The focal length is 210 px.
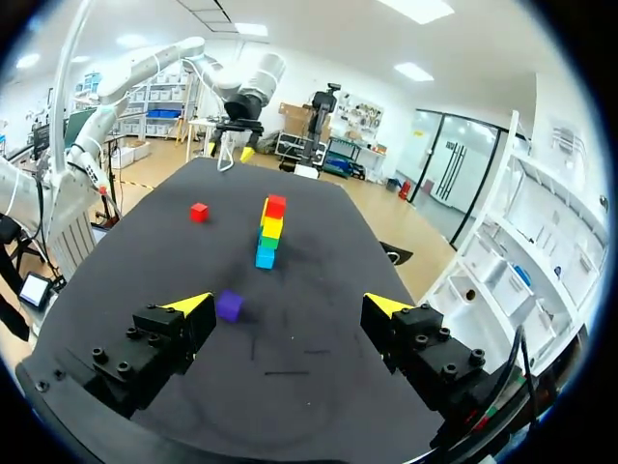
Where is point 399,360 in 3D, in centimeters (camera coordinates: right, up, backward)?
(4.6, -6.0, -6.8)

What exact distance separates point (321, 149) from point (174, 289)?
12.629 feet

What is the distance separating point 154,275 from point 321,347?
0.927ft

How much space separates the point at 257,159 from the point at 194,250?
12.156ft

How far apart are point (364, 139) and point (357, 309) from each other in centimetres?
481.1

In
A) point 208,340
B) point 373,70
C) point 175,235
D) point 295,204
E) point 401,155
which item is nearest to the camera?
point 208,340

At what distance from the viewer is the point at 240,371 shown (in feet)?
0.638

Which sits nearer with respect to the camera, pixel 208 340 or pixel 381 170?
pixel 208 340

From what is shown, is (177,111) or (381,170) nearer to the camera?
(177,111)

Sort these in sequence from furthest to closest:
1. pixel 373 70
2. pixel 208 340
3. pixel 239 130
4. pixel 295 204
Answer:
pixel 373 70, pixel 295 204, pixel 239 130, pixel 208 340

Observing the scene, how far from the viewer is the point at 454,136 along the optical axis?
293.1 cm

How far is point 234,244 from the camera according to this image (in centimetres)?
39.4

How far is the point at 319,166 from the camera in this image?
390.2 cm

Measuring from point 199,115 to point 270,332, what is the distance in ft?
16.464

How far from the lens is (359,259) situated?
1.503 feet

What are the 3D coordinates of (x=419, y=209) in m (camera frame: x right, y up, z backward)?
(2.727, 0.360, -3.929)

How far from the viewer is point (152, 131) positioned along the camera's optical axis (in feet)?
12.300

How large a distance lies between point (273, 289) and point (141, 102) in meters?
5.788

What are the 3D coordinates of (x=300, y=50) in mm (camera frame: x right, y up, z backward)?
(99, 3794, -3224)

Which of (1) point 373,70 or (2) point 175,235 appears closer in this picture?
(2) point 175,235

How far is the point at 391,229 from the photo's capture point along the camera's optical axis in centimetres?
266.4

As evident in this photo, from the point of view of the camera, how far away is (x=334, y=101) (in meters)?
2.343

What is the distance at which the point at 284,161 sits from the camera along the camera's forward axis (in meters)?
3.790
